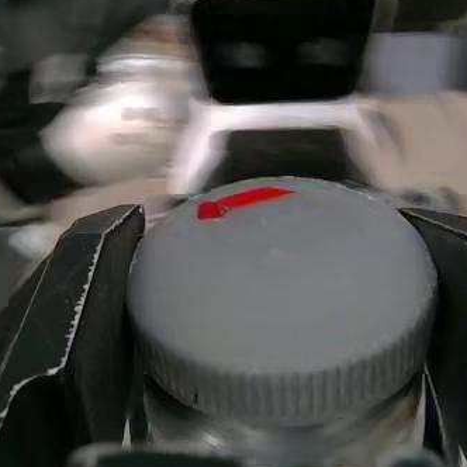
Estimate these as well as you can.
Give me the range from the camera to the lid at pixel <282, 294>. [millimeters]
78

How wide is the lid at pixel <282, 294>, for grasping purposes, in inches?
1.7

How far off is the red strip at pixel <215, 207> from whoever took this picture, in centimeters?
9.6

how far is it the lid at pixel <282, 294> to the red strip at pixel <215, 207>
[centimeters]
2.4

